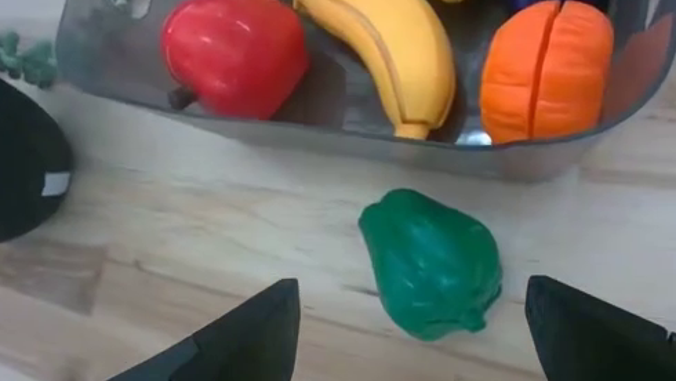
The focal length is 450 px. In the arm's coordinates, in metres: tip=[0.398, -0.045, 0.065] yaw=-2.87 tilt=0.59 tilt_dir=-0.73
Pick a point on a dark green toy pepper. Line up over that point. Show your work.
Dark green toy pepper: at (432, 247)
Where the gripper would land: (442, 289)
Offset right in the picture ≈ -0.004 m
Offset up in the picture ≈ 0.013 m
Picture right, in the arm's axes = (cos(yaw), sin(yaw)) = (cos(-2.87), sin(-2.87)) = (-0.963, -0.268)
Picture up, in the arm's axes = (-sin(yaw), cos(yaw)) = (0.268, -0.963)
Move = offset right × picture right + offset up × picture up = -0.004 × (-0.963, -0.268) + 0.013 × (0.268, -0.963) = (0.007, -0.011) m
Target = tip + move = (0.398, -0.045) + (0.007, -0.011) = (0.405, -0.056) m
Distance to move = √(0.007² + (-0.011)²) = 0.013 m
Lined up to begin with (within 0.02 m)? 0.013 < 0.02, so yes
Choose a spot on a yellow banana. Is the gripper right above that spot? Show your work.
Yellow banana: at (362, 2)
Where the gripper would land: (442, 289)
Offset right in the picture ≈ -0.032 m
Offset up in the picture ≈ 0.110 m
Picture right, in the arm's axes = (cos(yaw), sin(yaw)) = (cos(-2.87), sin(-2.87)) = (-0.963, -0.268)
Picture up, in the arm's axes = (-sin(yaw), cos(yaw)) = (0.268, -0.963)
Move = offset right × picture right + offset up × picture up = -0.032 × (-0.963, -0.268) + 0.110 × (0.268, -0.963) = (0.060, -0.097) m
Target = tip + move = (0.398, -0.045) + (0.060, -0.097) = (0.458, -0.142) m
Distance to move = √(0.060² + (-0.097)²) = 0.114 m
Lined up (within 0.02 m)? 0.114 ≥ 0.02, so no
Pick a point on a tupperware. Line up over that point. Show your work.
Tupperware: at (91, 57)
Where the gripper would land: (442, 289)
Offset right in the picture ≈ -0.127 m
Offset up in the picture ≈ 0.085 m
Picture right, in the arm's axes = (cos(yaw), sin(yaw)) = (cos(-2.87), sin(-2.87)) = (-0.963, -0.268)
Picture up, in the arm's axes = (-sin(yaw), cos(yaw)) = (0.268, -0.963)
Move = offset right × picture right + offset up × picture up = -0.127 × (-0.963, -0.268) + 0.085 × (0.268, -0.963) = (0.145, -0.048) m
Target = tip + move = (0.398, -0.045) + (0.145, -0.048) = (0.543, -0.093) m
Distance to move = √(0.145² + (-0.048)²) = 0.153 m
Lined up to begin with (within 0.02 m)? 0.153 ≥ 0.02, so no
